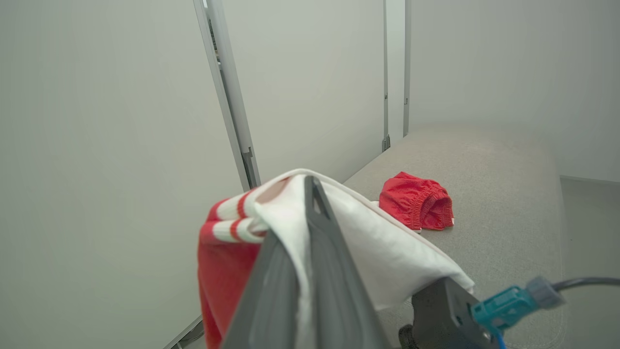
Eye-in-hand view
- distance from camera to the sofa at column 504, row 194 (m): 0.577
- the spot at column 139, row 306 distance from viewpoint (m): 0.570
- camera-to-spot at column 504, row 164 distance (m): 0.719
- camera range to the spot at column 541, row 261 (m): 0.402
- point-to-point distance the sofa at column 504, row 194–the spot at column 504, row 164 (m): 0.201
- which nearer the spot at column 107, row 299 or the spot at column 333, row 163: spot at column 107, row 299
